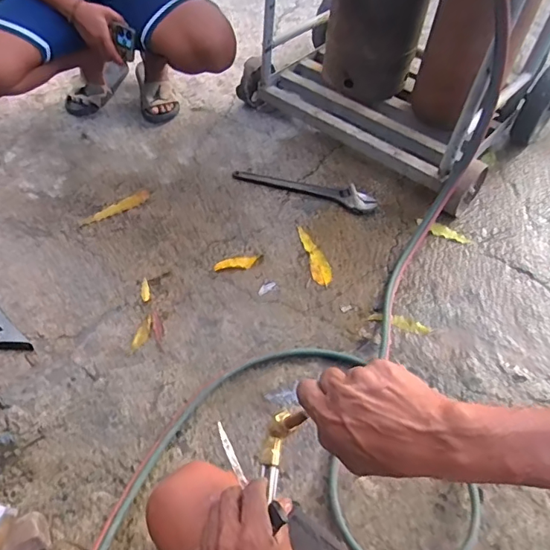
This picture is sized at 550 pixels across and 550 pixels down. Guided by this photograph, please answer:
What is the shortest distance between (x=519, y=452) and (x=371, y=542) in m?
0.486

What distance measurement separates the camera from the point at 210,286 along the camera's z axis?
104.8 centimetres

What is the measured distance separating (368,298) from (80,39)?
90.5 centimetres

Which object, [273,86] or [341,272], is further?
[273,86]

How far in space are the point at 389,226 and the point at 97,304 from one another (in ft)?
2.285

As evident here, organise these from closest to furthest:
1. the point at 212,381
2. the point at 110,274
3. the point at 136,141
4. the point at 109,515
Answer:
the point at 109,515
the point at 212,381
the point at 110,274
the point at 136,141

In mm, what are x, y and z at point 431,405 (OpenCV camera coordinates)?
(120, 101, 389)

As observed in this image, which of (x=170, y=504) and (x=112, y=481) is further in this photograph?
(x=112, y=481)

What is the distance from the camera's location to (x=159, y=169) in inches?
49.57

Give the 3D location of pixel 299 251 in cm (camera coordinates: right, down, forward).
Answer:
(5.4, -5.3, 111.6)

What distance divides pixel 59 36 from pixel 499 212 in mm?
1136

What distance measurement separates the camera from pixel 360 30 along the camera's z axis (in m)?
1.200

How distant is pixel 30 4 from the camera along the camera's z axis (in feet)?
3.529

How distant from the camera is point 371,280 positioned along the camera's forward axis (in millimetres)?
1083

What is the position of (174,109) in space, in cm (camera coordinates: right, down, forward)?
(-29.5, -48.4, 139.7)

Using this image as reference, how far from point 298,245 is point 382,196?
27.7 cm

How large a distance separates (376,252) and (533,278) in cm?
33.4

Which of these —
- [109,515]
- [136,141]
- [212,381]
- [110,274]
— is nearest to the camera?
[109,515]

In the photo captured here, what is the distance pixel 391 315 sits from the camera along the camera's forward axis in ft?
3.375

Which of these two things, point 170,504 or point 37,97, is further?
point 37,97

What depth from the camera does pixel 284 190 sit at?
1244mm

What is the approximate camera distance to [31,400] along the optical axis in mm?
865

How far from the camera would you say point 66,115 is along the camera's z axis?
1.355 metres
